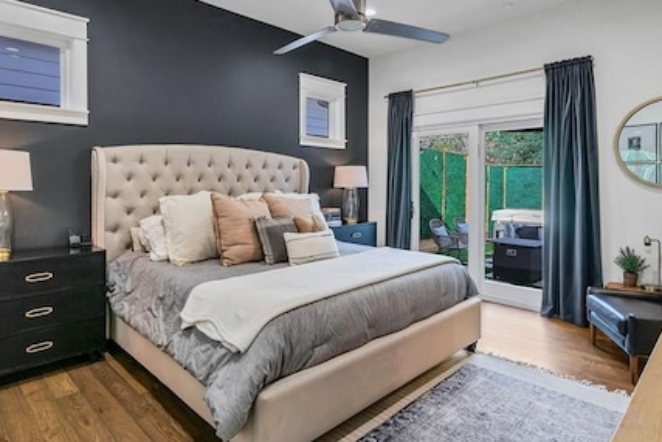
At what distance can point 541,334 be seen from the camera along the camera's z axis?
3677mm

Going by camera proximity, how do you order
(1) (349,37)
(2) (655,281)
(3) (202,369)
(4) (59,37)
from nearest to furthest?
(3) (202,369) → (4) (59,37) → (2) (655,281) → (1) (349,37)

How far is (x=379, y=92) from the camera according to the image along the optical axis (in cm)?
545

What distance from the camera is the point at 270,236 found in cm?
294

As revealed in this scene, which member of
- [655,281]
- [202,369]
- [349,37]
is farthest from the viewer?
[349,37]

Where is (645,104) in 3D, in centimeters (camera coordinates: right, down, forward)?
(265, -99, 346)

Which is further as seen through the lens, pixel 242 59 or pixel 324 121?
pixel 324 121

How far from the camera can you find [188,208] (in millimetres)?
3092

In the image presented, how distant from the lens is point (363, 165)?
565 centimetres

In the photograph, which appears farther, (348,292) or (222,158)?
(222,158)

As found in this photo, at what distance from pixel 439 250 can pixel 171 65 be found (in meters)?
3.65

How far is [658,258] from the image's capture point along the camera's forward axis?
353 cm

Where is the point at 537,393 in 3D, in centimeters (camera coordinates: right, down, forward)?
(127, 105, 266)

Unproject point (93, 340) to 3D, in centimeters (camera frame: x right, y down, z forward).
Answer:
(-167, 83, 294)

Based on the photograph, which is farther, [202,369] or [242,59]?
[242,59]

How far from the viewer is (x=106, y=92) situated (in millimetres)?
3256

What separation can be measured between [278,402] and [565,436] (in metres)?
1.52

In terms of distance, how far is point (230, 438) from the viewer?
5.90 feet

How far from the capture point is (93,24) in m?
3.14

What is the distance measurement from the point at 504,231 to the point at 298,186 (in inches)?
91.5

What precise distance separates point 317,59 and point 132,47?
2.18 meters

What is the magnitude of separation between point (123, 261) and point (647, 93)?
4463mm

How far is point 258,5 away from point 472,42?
238 centimetres
